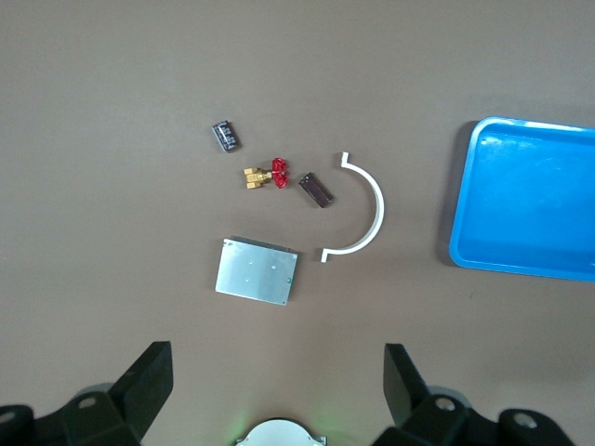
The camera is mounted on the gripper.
Q1. Tell me how far into the scene the electrolytic capacitor at (316,191) sits, measured from the camera. In centimeters, please.
A1. 62.6 cm

Q2. Between pixel (433,50) and pixel (369,378), what's closest to the camera?
A2. pixel (433,50)

Q3. Tell me if pixel (352,394) is farther away than pixel (414,101).
A3. yes

